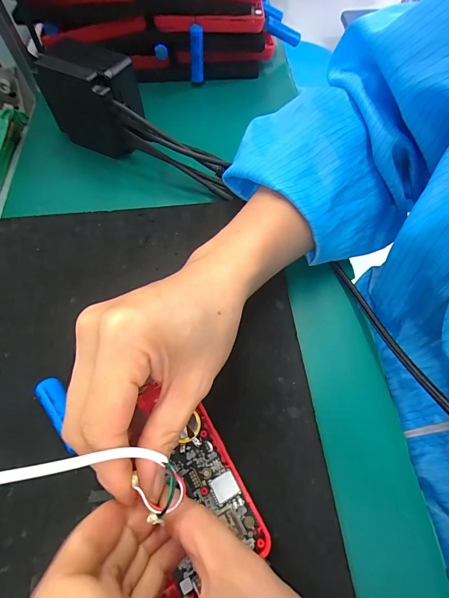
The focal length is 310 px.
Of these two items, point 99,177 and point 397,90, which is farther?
point 99,177

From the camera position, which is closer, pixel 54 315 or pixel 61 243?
pixel 54 315

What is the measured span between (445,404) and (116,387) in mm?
165

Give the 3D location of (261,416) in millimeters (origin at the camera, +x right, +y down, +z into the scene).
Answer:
(23, 74, 198)

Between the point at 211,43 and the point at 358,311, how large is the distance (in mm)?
339

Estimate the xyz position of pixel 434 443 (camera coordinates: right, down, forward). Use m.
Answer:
(0.163, 0.111, 0.243)

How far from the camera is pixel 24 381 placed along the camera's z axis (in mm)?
209

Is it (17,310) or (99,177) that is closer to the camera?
(17,310)

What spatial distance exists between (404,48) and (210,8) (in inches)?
10.30

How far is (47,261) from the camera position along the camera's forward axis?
0.250 meters

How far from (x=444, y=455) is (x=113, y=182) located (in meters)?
0.368

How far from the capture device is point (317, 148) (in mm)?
211

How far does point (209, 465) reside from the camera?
0.179m

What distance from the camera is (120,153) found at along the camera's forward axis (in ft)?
1.040

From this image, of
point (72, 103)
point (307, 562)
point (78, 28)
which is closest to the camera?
point (307, 562)

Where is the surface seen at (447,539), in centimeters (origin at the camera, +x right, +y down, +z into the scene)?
(16.4, 17.6, 23.1)

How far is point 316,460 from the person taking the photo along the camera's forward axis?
187 millimetres

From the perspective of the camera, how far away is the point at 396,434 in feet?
0.675

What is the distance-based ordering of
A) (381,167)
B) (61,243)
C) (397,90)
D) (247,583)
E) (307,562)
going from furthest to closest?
(61,243)
(381,167)
(397,90)
(307,562)
(247,583)

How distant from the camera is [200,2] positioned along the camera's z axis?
0.332 meters

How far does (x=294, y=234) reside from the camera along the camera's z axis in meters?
0.203

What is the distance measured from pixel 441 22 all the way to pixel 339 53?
0.100m

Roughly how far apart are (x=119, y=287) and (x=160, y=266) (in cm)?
3.5
